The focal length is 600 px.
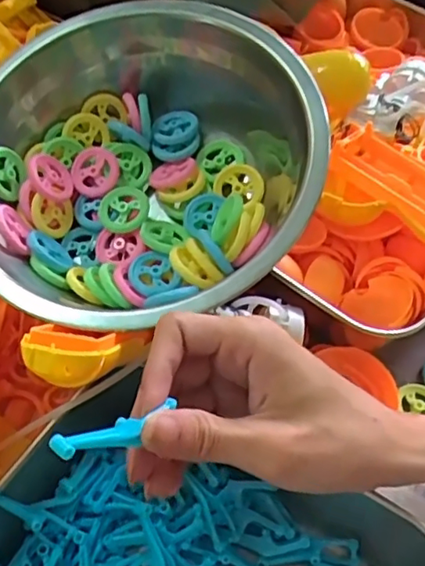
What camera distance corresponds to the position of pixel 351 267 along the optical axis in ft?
1.246

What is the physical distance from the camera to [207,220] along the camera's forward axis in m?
0.348

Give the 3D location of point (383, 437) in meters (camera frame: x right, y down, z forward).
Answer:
(0.071, 0.065, 0.249)

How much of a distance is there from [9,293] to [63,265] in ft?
0.166

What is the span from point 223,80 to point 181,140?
0.043m

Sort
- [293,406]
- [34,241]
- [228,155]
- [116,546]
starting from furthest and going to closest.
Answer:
[228,155] > [34,241] > [116,546] > [293,406]

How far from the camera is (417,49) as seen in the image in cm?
49.8

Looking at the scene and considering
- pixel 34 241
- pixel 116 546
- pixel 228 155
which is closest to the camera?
pixel 116 546

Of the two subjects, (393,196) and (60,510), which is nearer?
(60,510)

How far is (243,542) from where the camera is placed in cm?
30.6

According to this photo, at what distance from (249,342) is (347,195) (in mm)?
174

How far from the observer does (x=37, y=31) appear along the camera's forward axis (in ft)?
1.206

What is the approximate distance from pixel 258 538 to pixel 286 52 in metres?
0.254

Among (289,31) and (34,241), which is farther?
(289,31)

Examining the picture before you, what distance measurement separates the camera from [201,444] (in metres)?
0.233

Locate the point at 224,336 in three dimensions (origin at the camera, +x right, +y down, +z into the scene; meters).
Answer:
(0.005, 0.022, 0.249)

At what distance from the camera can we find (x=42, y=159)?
34.7cm

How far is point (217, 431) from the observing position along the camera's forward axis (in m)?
0.236

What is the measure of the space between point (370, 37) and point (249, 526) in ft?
1.281

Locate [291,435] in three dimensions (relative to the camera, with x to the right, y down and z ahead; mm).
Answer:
(31, 61, 236)

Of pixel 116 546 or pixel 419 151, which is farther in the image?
pixel 419 151

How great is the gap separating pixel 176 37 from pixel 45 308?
6.96 inches

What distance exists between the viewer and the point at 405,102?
395mm
